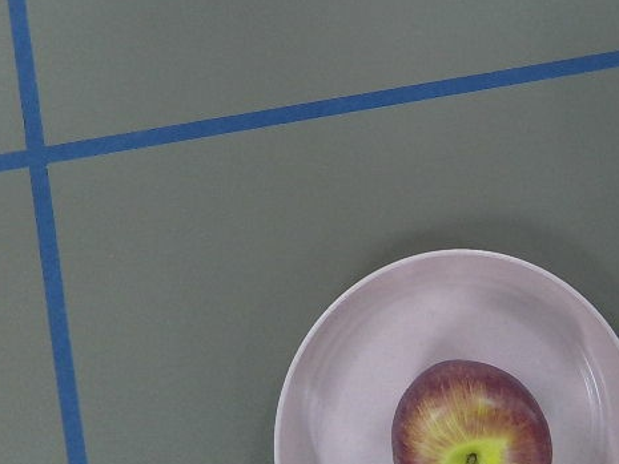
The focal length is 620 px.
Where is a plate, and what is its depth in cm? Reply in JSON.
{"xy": [489, 307], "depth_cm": 35.6}
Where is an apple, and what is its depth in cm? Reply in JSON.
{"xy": [470, 431], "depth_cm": 28.3}
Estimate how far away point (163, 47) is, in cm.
36.8
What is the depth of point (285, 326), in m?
0.356
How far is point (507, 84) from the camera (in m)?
0.378
